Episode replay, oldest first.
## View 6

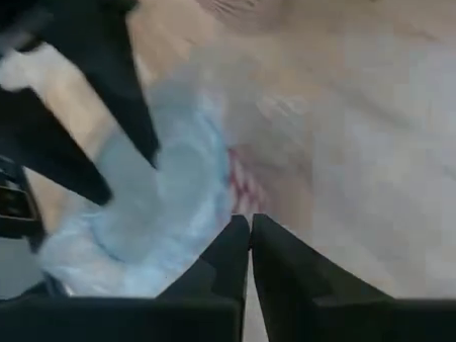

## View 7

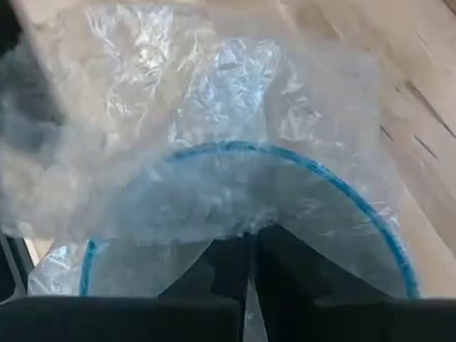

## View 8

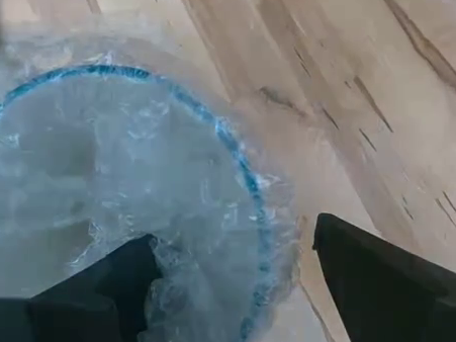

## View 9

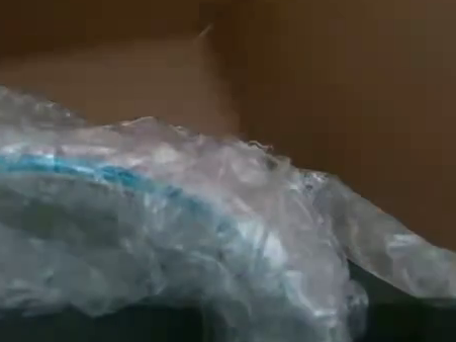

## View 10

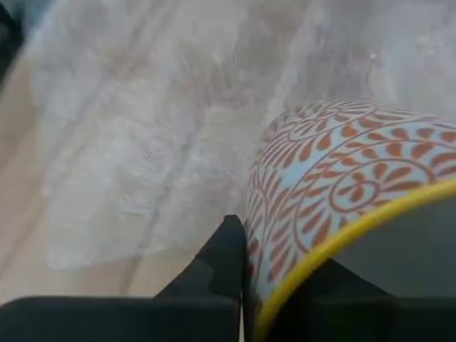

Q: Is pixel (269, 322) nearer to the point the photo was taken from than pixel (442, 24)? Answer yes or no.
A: yes
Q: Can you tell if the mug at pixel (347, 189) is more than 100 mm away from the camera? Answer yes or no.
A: no
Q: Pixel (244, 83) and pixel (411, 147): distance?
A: 219 mm
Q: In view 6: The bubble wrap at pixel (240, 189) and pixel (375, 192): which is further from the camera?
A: the bubble wrap at pixel (240, 189)
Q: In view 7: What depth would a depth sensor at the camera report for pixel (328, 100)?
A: 172 mm
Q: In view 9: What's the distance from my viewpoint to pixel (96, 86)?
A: 240 mm
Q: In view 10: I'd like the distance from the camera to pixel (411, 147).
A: 74 mm
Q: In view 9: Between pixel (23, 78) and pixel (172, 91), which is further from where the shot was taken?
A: pixel (172, 91)
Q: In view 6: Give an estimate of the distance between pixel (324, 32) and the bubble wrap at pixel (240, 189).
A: 147 mm
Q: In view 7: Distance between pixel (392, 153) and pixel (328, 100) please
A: 42 mm
